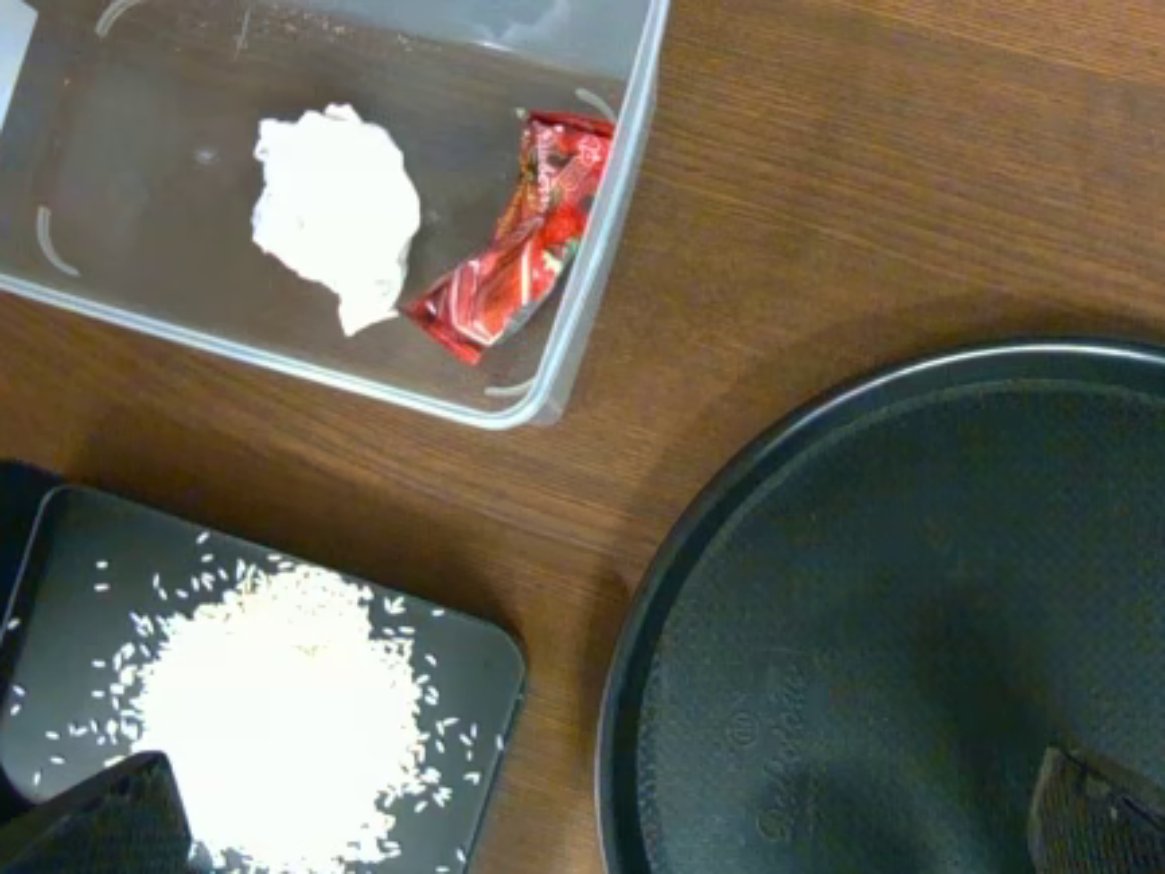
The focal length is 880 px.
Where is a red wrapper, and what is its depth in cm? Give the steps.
Location: (485, 297)
Edge pixels: (446, 346), (595, 118)
Size in pixels = √((595 - 446)² + (346 - 118)²) = 272 px
Actual size ≈ 11.7 cm
Depth = focal length × actual size / size in pixels = 880 × 11.7 / 272 = 37.9 cm
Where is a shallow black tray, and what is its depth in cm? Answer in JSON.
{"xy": [994, 568], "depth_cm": 37.0}
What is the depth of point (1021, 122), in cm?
38.4
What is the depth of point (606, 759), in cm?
37.0
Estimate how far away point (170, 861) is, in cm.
9.3
